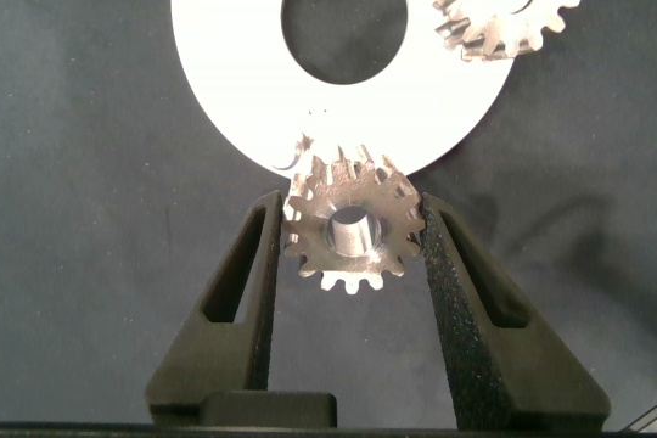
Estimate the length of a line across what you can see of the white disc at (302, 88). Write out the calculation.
True size ≈ 12.8 cm
Edges: (191, 88), (500, 88)
Apparent size = 500 − 191 = 309 px
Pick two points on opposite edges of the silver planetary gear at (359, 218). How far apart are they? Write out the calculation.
True size ≈ 3.8 cm
Edges: (288, 232), (416, 208)
Apparent size = √((416 − 288)² + (232 − 208)²) = 130 px
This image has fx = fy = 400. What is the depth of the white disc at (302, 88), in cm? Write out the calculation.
Depth = focal length × true size / apparent size = 400 × 12.8 / 309 = 16.6 cm
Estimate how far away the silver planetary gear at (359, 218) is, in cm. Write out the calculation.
Depth = focal length × true size / apparent size = 400 × 3.8 / 130 = 11.7 cm
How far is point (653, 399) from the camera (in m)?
0.215
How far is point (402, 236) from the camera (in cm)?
11.5
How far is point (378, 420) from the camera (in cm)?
22.9
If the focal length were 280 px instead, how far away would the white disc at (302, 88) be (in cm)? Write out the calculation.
Depth = focal length × true size / apparent size = 280 × 12.8 / 309 = 11.6 cm
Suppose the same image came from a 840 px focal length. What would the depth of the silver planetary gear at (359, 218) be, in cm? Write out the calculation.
Depth = focal length × true size / apparent size = 840 × 3.8 / 130 = 24.6 cm
